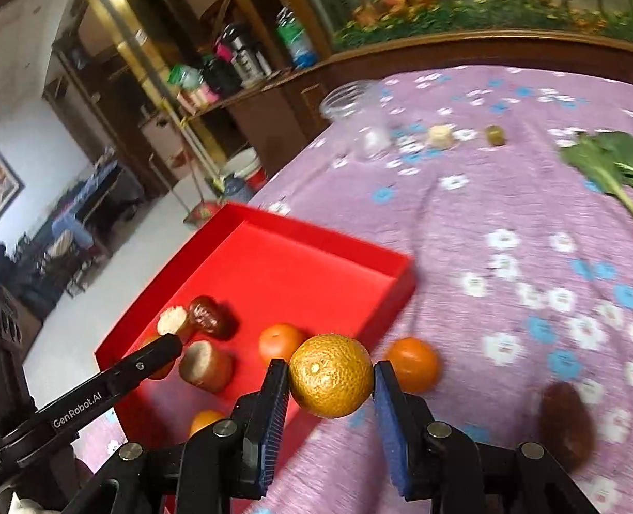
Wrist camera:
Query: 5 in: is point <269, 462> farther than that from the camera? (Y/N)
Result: N
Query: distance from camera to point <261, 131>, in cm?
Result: ~160 cm
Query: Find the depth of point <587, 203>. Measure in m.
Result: ~0.20 m
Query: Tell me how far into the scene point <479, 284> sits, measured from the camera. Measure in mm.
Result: ~202 mm
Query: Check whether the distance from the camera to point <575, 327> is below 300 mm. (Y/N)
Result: Y
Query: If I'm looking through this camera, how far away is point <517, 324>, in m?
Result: ~0.17 m
